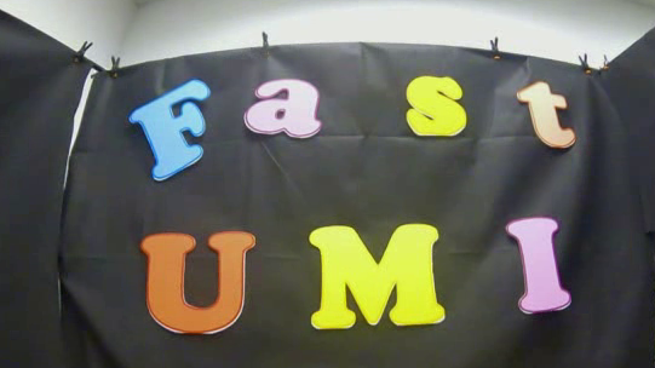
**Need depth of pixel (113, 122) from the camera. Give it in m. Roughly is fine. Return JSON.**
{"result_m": 1.18}

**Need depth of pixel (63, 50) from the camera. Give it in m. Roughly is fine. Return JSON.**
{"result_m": 1.20}

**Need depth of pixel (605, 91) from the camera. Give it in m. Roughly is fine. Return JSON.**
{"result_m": 1.30}

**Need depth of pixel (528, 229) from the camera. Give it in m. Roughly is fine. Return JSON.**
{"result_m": 1.01}

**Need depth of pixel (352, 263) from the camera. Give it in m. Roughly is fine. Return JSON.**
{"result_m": 0.98}

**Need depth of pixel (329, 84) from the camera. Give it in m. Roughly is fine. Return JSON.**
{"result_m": 1.27}

